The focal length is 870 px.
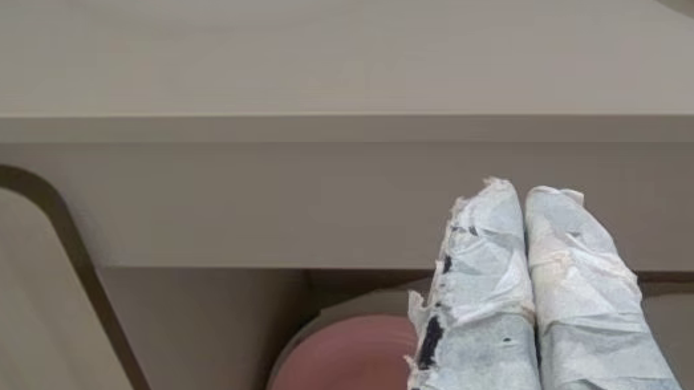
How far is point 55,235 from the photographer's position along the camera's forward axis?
1.386ft

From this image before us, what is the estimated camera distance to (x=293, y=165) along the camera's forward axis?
1.267 feet

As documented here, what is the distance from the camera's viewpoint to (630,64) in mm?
366

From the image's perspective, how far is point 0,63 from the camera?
423 mm

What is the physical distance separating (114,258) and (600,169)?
0.245m

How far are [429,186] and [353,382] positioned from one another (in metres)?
0.414

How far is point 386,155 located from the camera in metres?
0.373

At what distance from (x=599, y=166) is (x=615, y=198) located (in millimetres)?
19

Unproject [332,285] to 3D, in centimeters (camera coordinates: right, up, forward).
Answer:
(-1.2, -9.3, 89.1)

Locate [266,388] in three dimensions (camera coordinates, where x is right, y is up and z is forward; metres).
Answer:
(-0.068, -0.167, 0.748)

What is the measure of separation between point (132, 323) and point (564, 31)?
28.8 centimetres

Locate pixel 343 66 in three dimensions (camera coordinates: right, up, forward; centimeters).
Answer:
(0.0, 5.6, 38.7)

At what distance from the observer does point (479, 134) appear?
35.7 cm

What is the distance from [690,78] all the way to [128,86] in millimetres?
242

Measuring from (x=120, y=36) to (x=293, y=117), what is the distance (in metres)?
0.116

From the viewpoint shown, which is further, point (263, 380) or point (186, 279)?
point (263, 380)

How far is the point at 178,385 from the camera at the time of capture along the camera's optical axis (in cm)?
56.7

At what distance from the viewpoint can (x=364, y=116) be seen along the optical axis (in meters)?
0.359

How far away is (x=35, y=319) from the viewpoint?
0.465m
